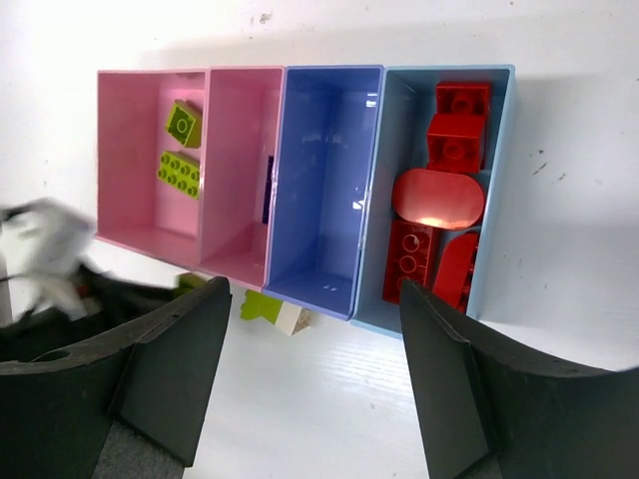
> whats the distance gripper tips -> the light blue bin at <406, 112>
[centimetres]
18
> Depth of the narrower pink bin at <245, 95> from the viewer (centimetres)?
34
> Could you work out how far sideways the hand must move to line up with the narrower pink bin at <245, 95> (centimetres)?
7 to the left
